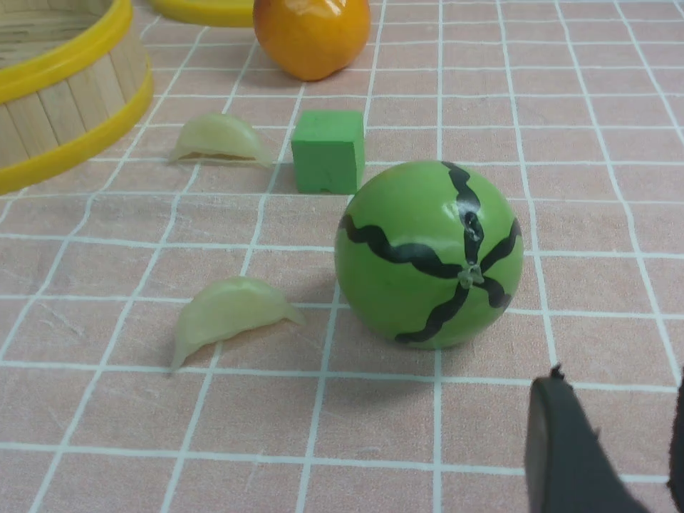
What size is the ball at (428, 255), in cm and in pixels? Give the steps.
True size ~ 7.3 cm
Endpoints: (428, 161), (428, 348)
Size in the image = 348 - 161 = 187 px
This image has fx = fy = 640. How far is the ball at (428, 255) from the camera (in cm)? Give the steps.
Depth = focal length * true size / size in the image = 640 * 7.3 / 187 = 25.0 cm
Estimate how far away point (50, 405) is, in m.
0.267
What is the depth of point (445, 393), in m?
0.261
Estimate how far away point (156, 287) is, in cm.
31.5
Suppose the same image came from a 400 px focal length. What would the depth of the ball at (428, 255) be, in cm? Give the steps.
Depth = focal length * true size / size in the image = 400 * 7.3 / 187 = 15.6 cm
